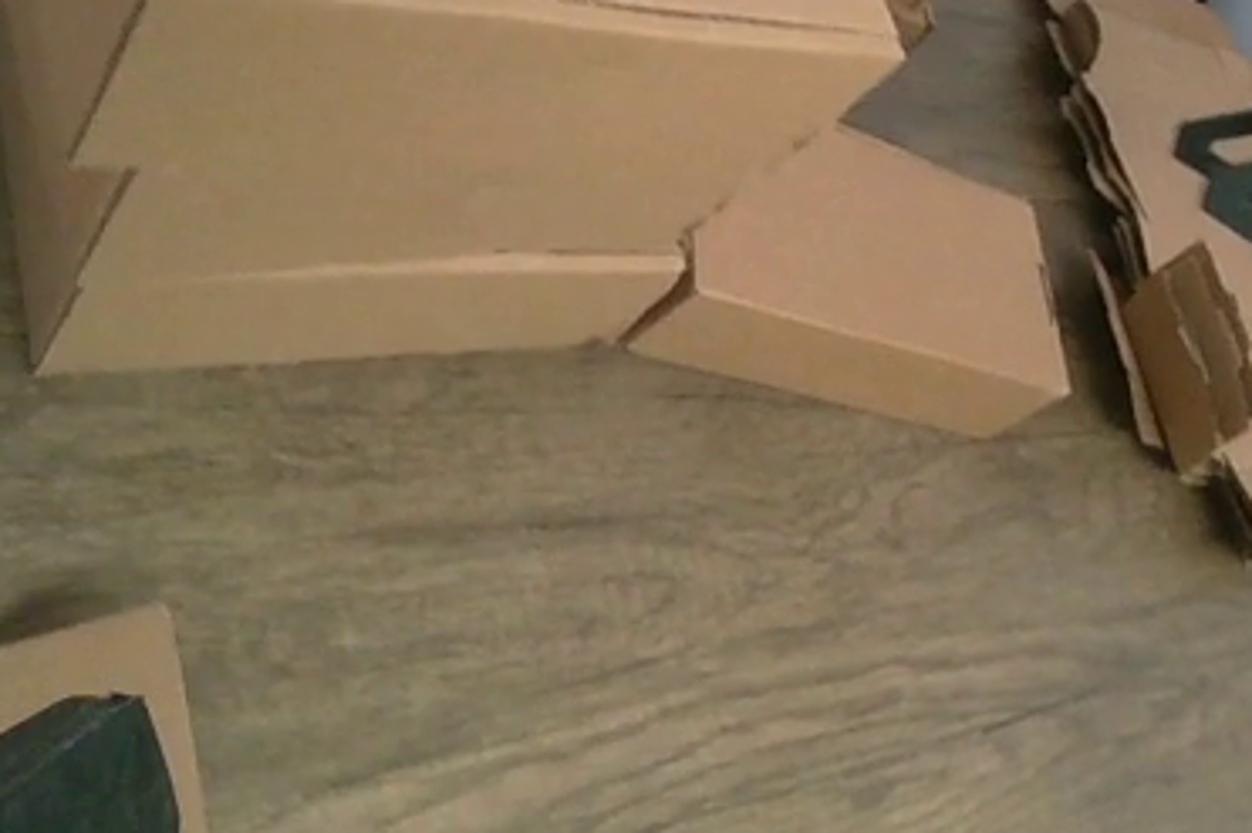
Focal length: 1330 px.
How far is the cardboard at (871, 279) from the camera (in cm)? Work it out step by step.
True span ≈ 10.4 cm
Edges: (840, 404), (903, 152)
Apparent span = √((903 - 840)² + (404 - 152)²) = 260 px
Distance from the camera = focal length × true span / apparent span = 1330 × 10.4 / 260 = 53.2 cm
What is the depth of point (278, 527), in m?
0.374
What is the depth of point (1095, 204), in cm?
71.3
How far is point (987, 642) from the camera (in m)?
0.520
